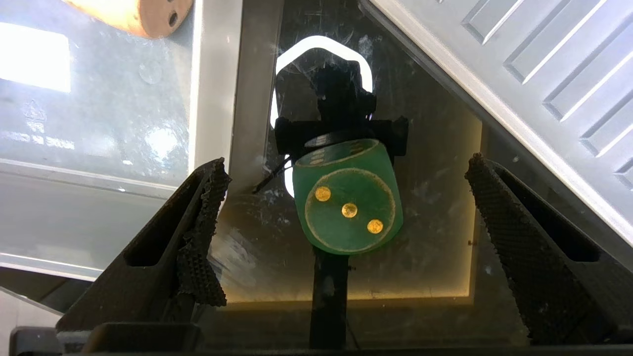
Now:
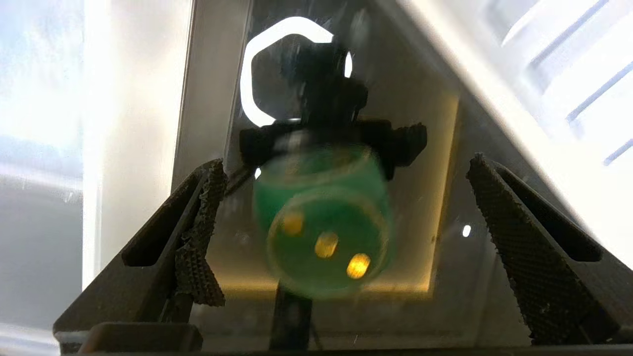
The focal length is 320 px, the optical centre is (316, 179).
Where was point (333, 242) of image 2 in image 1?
[355, 206]
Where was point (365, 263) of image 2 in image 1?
[380, 225]
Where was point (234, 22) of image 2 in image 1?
[267, 49]
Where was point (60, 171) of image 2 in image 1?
[138, 176]
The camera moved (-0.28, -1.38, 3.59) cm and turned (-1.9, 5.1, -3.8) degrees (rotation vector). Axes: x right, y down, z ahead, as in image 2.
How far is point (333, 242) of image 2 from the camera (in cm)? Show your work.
Match in image 1: (355, 206)
Lens distortion: small
Corrected for the turn = (355, 206) rotated by (1.9, -5.1, 3.8) degrees = (325, 197)
Disparity in y = 197 - 242 = -45 px
Pixels from centre = 197 - 179 = 18 px
Depth = (focal length * move down - pixels from centre * move ahead) / disparity = (320 * (-1.38) - 18 * 3.59) / (-45) = (-441.6 - 64.62) / (-45) = -506.22 / (-45) = 11.2 cm
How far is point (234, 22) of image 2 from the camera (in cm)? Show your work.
Match in image 1: (267, 49)
Lens distortion: small
Corrected for the turn = (267, 49) rotated by (1.9, -5.1, 3.8) degrees = (246, 30)
Disparity in x = 246 - 234 = 12 px
Pixels from centre = 246 - 316 = -70 px
Depth = (focal length * move right - pixels from centre * move ahead) / disparity = (320 * (-0.28) - (-70) * 3.59) / 12 = (-89.6 - (-251.3)) / 12 = 161.7 / 12 = 13.5 cm
